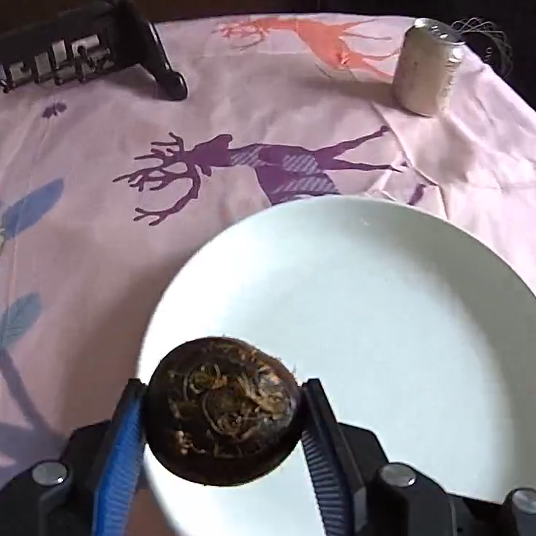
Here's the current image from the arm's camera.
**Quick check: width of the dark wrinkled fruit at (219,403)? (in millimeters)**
Best guess: 39 mm.

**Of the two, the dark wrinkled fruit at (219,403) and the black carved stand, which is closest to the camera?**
Looks like the dark wrinkled fruit.

